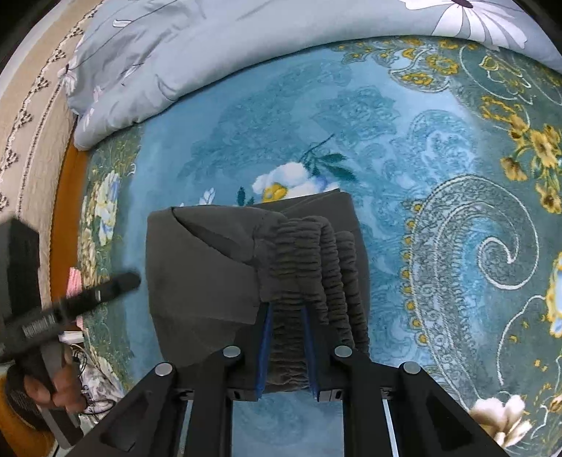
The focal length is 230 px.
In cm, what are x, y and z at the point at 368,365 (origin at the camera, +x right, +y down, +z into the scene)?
(3.0, 4.6, 6.2)

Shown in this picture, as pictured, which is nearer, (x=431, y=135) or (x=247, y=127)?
(x=431, y=135)

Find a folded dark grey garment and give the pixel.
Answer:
(208, 277)

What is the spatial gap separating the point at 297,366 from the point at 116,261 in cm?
51.3

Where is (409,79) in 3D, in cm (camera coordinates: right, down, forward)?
(14.1, -17.1, 17.9)

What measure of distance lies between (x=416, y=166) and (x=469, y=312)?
14.3cm

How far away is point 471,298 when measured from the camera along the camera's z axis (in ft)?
0.449

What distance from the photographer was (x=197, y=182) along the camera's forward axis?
12.02 inches

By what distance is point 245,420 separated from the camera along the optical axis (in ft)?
0.730

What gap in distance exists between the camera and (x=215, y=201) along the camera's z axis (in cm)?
28.4

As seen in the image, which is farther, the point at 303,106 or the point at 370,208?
the point at 303,106

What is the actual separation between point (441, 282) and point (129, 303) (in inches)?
21.01

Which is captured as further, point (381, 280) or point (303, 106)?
point (303, 106)

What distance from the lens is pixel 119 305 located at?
0.410 meters

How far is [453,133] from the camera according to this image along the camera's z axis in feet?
0.516

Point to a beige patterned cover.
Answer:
(22, 119)

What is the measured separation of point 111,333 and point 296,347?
0.621 metres

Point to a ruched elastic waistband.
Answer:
[311, 270]

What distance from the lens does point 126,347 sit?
1.280 feet

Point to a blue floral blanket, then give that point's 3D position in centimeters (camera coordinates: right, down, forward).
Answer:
(409, 149), at (12.1, -7.8, 17.9)

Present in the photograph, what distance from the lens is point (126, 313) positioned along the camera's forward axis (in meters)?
0.391
